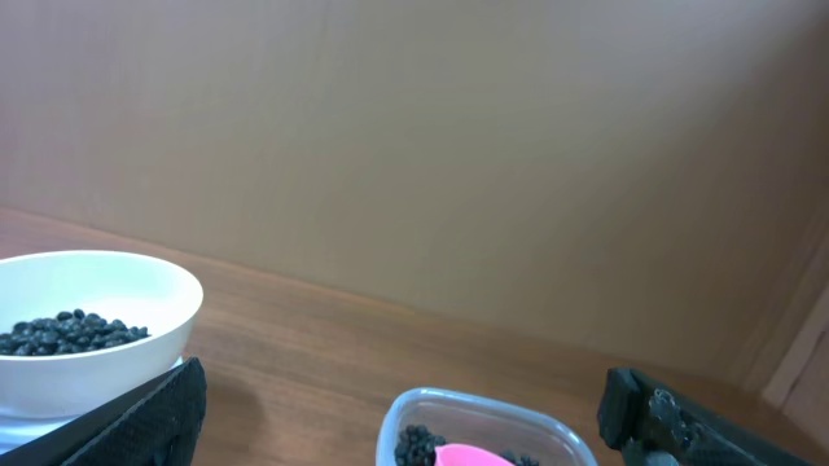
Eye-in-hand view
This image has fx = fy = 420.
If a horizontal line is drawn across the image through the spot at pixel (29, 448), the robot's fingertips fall above it.
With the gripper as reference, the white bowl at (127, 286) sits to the left.
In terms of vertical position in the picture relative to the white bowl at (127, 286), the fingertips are further down.
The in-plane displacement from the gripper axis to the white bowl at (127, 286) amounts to 10.5 in to the left and 5.4 in down.
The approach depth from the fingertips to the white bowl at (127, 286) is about 10.2 in.
